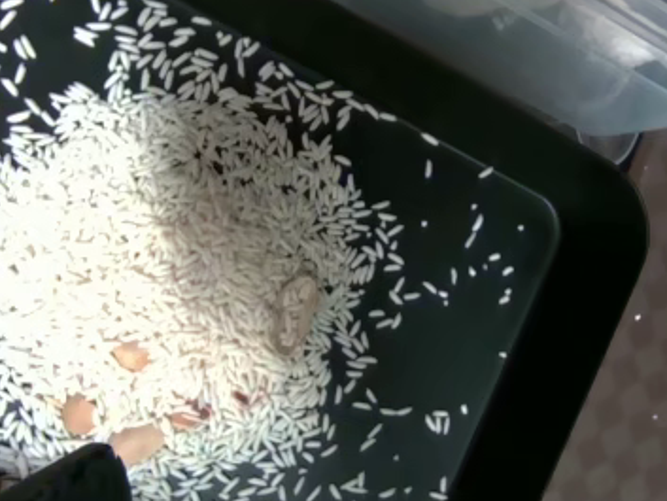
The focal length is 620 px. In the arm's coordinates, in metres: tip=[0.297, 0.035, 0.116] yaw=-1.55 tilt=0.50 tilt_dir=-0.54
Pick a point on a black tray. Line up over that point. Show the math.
Black tray: pixel (273, 12)
Spot straight below the gripper: (294, 341)
Error right in the image ~ -0.009 m
Error up in the image ~ 0.106 m
Image right, in the arm's axes = (cos(yaw), sin(yaw)) = (cos(-1.55), sin(-1.55)) = (0.021, -1.000)
Image up, in the arm's axes = (-sin(yaw), cos(yaw)) = (1.000, 0.021)
Move = error right * image right + error up * image up = -0.009 * (0.021, -1.000) + 0.106 * (1.000, 0.021) = (0.106, 0.011) m
Goal = tip + move = (0.297, 0.035) + (0.106, 0.011) = (0.403, 0.046) m
Distance to move = sqrt(0.106**2 + 0.011**2) = 0.107 m
Lined up before the move (within 0.02 m)? 0.107 >= 0.02, so no
